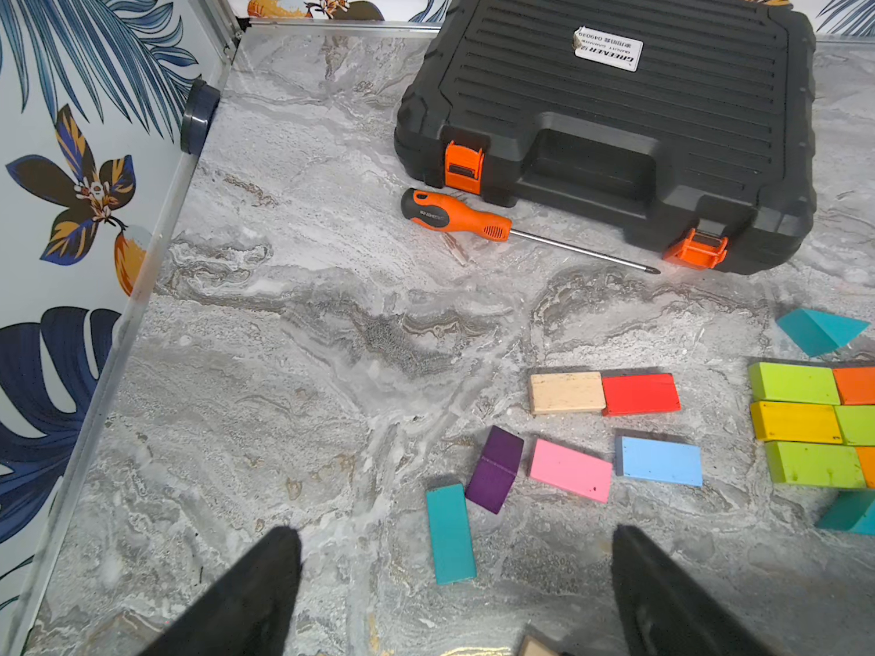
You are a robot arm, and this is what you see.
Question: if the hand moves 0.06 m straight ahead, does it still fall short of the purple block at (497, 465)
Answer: yes

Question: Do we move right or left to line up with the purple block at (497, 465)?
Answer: right

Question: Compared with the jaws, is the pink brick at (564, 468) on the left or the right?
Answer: Right, as far as I can tell.

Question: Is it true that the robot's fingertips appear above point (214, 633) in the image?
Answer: Yes.

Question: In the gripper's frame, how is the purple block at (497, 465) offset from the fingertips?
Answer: Move 3.1 cm right, 12.9 cm down and 15.5 cm forward.

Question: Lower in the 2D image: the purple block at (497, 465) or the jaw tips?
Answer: In the 2D image, the jaw tips appear lower than the purple block at (497, 465).

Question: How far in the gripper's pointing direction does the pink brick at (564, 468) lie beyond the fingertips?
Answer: Around 16.3 cm forward.

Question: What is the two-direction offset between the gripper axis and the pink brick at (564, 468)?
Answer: The in-plane displacement from the gripper axis to the pink brick at (564, 468) amounts to 8.4 cm right and 13.9 cm down.

